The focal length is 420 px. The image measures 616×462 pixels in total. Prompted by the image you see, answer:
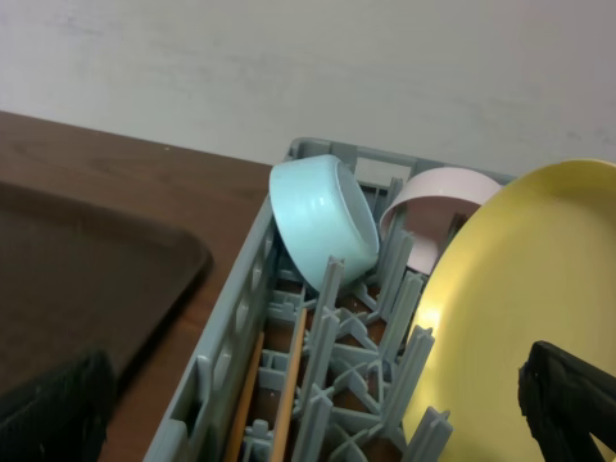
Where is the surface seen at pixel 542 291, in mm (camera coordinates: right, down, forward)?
(128, 33, 225)

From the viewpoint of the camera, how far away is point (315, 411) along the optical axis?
180mm

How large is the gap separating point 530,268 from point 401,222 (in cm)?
13.6

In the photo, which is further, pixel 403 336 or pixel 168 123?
pixel 168 123

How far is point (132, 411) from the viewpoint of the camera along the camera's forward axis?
0.848 ft

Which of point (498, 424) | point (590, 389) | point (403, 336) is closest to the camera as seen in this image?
point (590, 389)

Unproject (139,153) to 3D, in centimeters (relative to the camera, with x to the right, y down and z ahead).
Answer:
(-23.4, -10.8, 57.7)

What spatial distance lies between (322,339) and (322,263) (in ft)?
0.251

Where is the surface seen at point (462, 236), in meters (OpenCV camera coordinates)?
(0.108, 0.004, 0.291)

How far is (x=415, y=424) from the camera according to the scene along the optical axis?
253 mm

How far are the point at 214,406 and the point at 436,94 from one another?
1.540 ft

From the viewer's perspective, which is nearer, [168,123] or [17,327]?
[17,327]

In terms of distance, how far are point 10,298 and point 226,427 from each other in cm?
21.1

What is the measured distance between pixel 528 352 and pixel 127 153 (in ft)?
1.758

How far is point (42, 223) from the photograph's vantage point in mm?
403

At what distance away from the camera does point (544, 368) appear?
0.086 meters

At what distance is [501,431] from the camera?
0.687 ft

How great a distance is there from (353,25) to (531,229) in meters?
0.363

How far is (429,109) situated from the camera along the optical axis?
540 mm

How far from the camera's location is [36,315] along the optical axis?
0.308 metres

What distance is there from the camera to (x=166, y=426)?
0.151m

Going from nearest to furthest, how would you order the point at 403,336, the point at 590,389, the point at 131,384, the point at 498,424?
the point at 590,389 → the point at 498,424 → the point at 131,384 → the point at 403,336

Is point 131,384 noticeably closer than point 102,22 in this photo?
Yes
